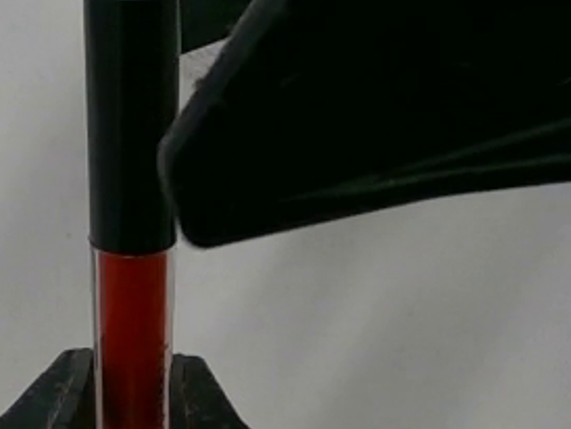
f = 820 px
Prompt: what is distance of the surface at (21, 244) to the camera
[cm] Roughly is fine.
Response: 40 centimeters.

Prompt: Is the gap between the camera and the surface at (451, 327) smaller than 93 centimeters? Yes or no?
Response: Yes.

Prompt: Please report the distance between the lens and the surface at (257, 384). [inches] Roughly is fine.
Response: 16 inches.

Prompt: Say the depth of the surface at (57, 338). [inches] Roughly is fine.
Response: 15 inches.

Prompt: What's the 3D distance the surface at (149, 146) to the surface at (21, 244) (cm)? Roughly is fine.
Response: 31 centimeters.

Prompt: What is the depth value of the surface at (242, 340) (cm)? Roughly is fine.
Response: 40 centimeters.

